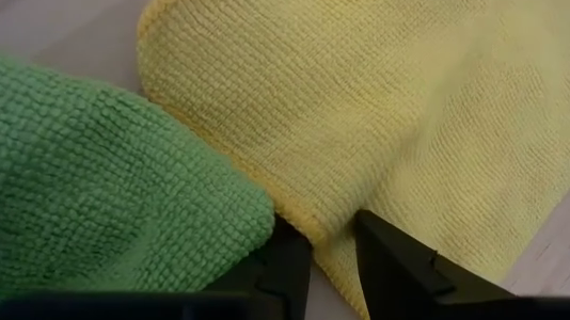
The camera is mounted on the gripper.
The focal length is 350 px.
Q: Is pixel (17, 17) nearer the camera than pixel (410, 3) is?
a: Yes b: No
A: a
Q: Pixel (410, 3) is how far from pixel (17, 17)?
a: 102 mm b: 71 mm c: 49 mm
A: a
Q: How far does pixel (64, 3) sit from pixel (253, 41)?
a: 26 mm b: 43 mm c: 72 mm
A: b
Q: How far into the scene is pixel (519, 155), counting from the camera?
a: 123 mm b: 583 mm c: 267 mm d: 56 mm
A: a
Q: Give me the range from the camera to pixel (64, 3).
a: 137 mm b: 49 mm c: 82 mm d: 29 mm
A: c
Q: What's the distance from my viewpoint to pixel (485, 202)?
a: 283 mm b: 440 mm c: 182 mm d: 117 mm
A: d
Q: What is the distance between the camera and pixel (253, 41)?
a: 341 mm b: 89 mm c: 174 mm
A: b
Q: How much is the distance from pixel (452, 237) to pixel (485, 202)?
A: 18 mm.
